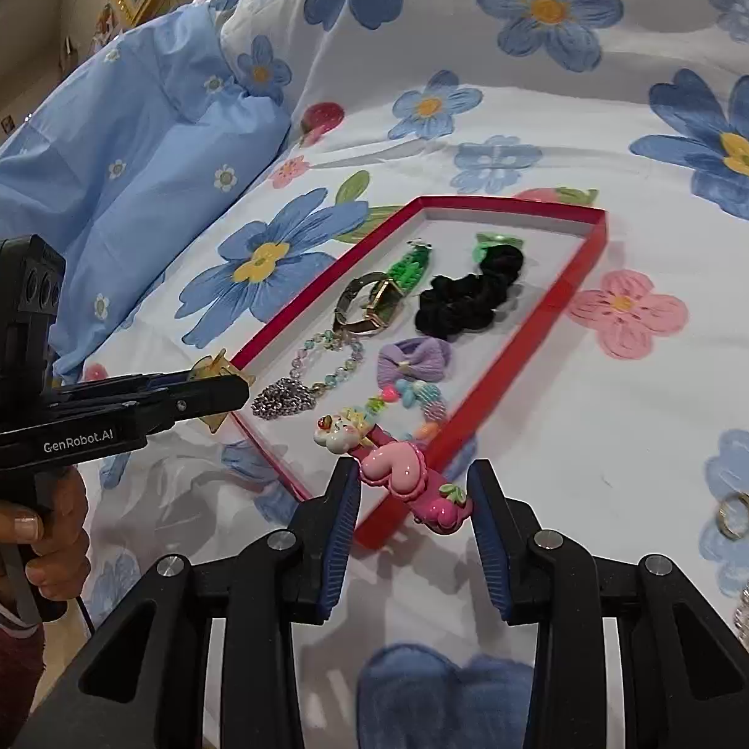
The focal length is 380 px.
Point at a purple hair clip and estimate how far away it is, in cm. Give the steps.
Location: (421, 357)
Endpoints: (377, 365), (451, 356)
Span in pixels = √((451 - 377)² + (365 - 356)²) = 75 px
Actual span ≈ 5.0 cm
Distance = focal length · actual span / span in pixels = 380 · 5.0 / 75 = 25.3 cm
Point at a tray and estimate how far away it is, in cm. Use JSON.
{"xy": [565, 240], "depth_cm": 28.5}
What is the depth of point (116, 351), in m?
0.448
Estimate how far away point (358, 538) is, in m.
0.164
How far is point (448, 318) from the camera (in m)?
0.252
